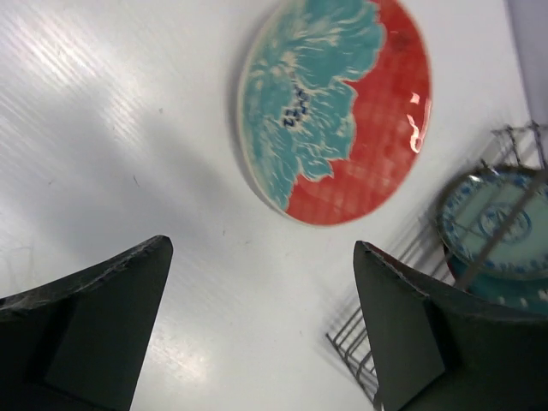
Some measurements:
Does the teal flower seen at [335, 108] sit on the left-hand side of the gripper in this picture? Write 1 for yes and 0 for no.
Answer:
0
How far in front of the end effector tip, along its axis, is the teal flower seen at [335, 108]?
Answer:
About 7.6 inches.
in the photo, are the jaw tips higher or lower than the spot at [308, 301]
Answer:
Higher.
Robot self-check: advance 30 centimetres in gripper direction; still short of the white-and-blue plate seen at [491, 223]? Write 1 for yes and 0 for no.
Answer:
0
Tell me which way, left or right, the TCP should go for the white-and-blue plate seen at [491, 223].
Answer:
Right.
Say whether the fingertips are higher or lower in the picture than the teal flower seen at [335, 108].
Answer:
Lower.
